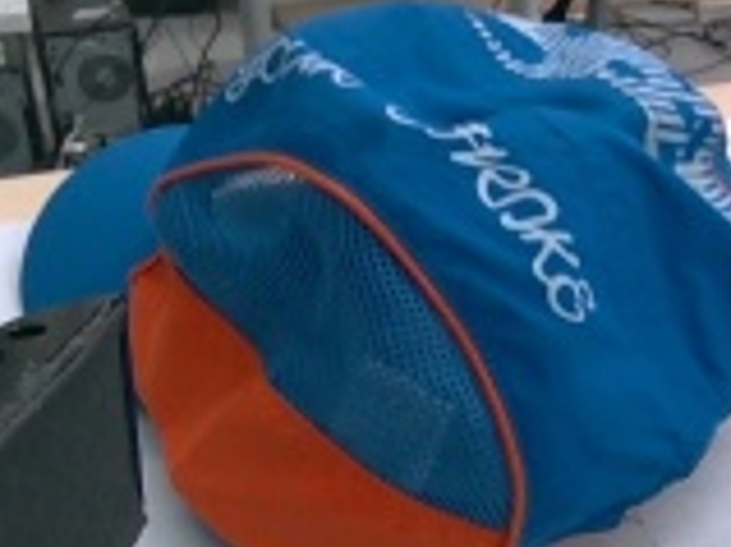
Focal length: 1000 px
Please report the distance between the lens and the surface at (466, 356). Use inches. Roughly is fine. Maybe 8 in.
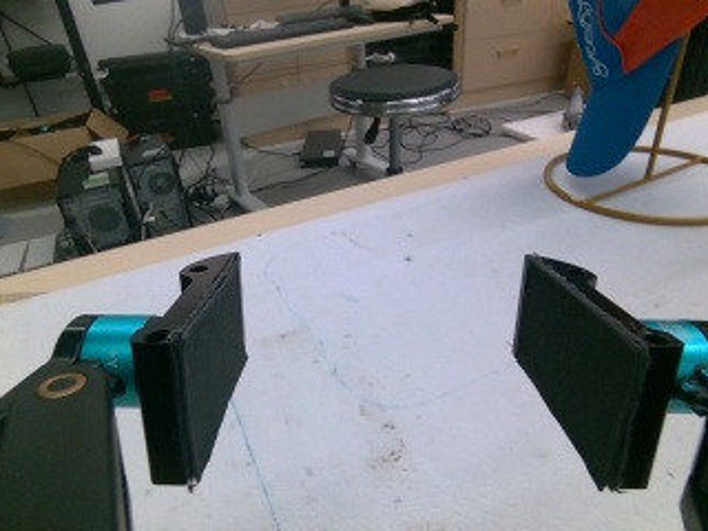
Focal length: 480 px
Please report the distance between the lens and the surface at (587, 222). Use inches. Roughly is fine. Maybe 14 in.
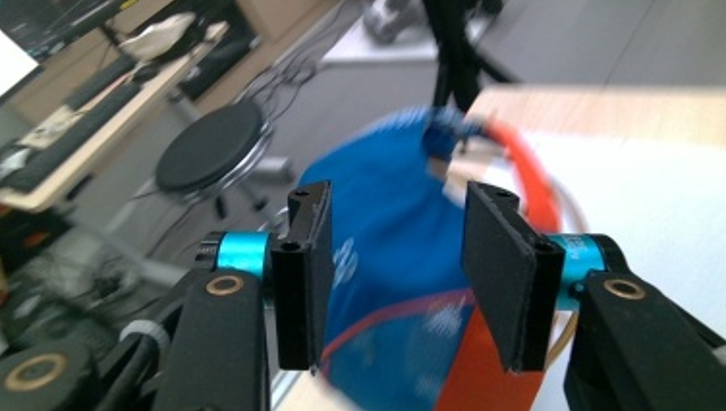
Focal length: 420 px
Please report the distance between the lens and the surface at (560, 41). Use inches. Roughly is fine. Maybe 65 in.
